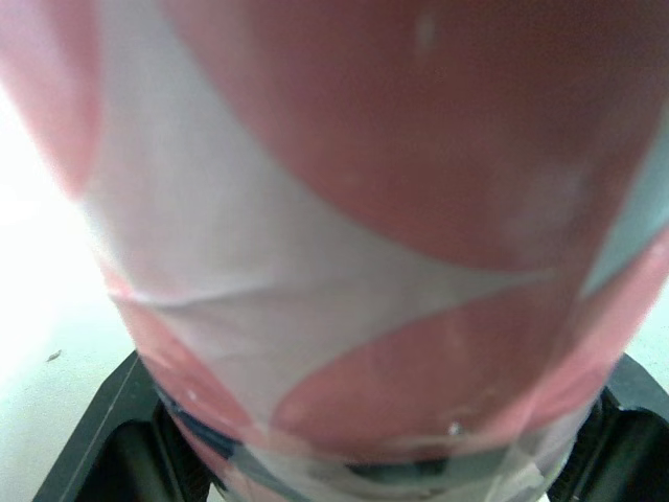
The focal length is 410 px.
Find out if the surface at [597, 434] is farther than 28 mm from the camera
yes
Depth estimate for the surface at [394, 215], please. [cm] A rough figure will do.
The depth is 5 cm.
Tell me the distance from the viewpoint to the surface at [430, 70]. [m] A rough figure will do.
Roughly 0.04 m.
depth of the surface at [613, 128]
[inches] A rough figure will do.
2 in.
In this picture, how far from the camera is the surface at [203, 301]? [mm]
About 56 mm from the camera.
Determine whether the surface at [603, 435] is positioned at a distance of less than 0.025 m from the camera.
no
